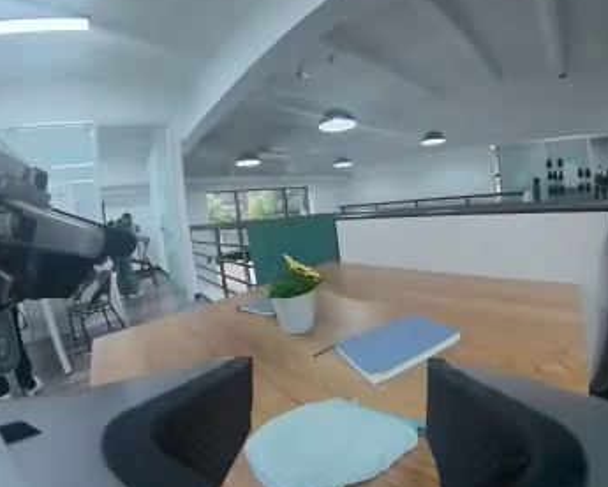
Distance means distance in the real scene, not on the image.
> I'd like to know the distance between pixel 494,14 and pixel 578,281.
13.1 feet.
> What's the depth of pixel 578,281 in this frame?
1.7 feet.
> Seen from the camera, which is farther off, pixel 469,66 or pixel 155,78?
Pixel 469,66.
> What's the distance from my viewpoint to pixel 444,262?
2.8 feet.
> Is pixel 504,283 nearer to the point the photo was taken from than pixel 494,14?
Yes.
